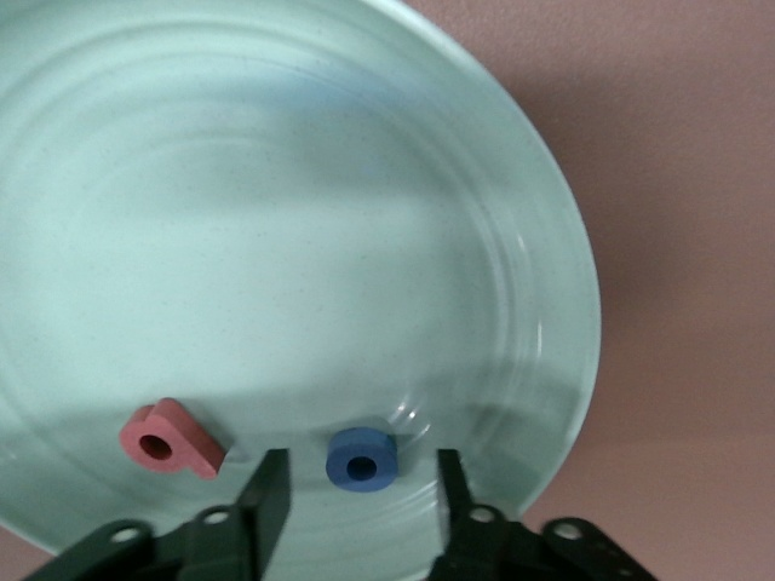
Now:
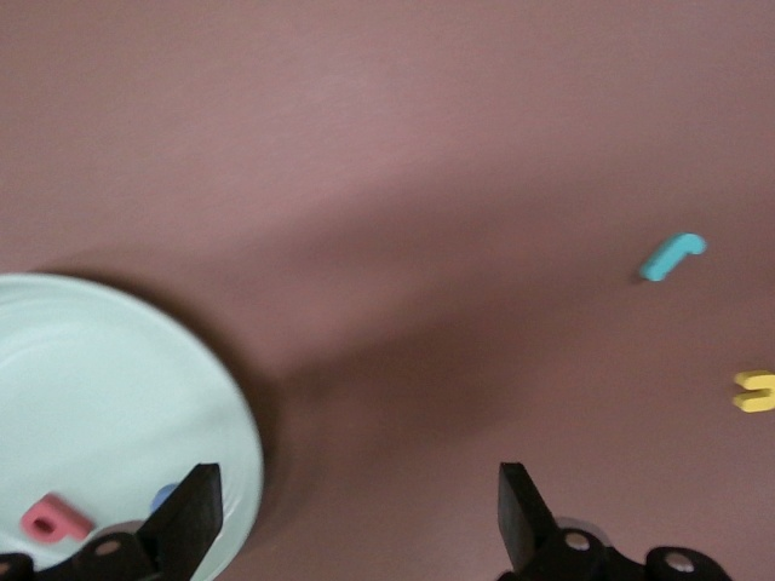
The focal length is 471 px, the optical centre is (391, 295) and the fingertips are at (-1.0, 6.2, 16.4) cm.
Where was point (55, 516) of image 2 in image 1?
[170, 438]
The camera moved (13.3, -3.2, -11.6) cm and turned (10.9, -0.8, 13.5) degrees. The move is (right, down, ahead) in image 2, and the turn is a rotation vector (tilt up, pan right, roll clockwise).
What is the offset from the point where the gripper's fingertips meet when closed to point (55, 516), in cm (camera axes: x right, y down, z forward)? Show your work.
Same point in image 1: (170, 438)
Lens distortion: small
With the camera's turn undone = (170, 438) rotated by (-10.9, 0.8, -13.5) degrees = (212, 594)
Parallax in x = 212 - 55 = 157 px
Pixels from centre = 212 - 391 = -179 px
Depth = (focal length * move right - pixels from centre * move ahead) / parallax = (471 * 13.3 - (-179) * (-11.6)) / 157 = (6264.3 - 2076.4) / 157 = 4187.9 / 157 = 26.7 cm
Right of the camera ~ -19.3 cm
Down from the camera ~ 12.6 cm
Offset = (right, down, depth) - fingertips = (-19.3, 12.6, 26.7) - (-1.0, 6.2, 16.4) = (-18.3, 6.4, 10.3) cm
Is that point where the fingertips would close? no
